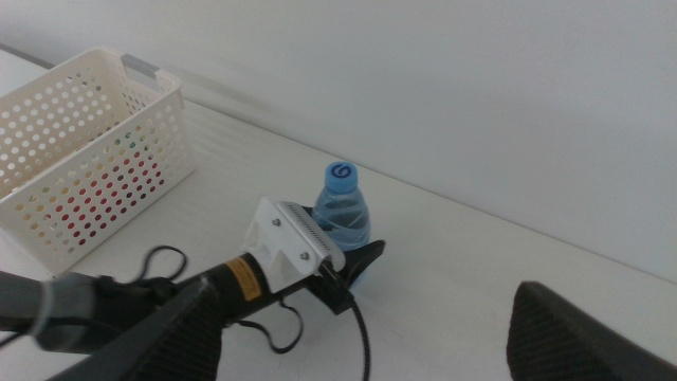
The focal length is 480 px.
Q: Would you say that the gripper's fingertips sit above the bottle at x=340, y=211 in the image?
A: no
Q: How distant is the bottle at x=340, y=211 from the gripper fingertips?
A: 34.5 centimetres
